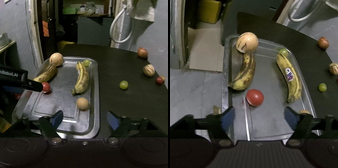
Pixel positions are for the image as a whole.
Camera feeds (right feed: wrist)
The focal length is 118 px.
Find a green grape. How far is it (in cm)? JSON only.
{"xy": [322, 87], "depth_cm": 31.7}
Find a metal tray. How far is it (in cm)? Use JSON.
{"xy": [226, 68], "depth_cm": 22.2}
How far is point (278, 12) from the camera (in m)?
0.795
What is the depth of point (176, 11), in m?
0.519
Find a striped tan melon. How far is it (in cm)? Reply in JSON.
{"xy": [247, 42], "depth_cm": 25.5}
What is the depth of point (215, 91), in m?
0.998
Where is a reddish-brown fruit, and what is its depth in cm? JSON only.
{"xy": [323, 43], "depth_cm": 51.1}
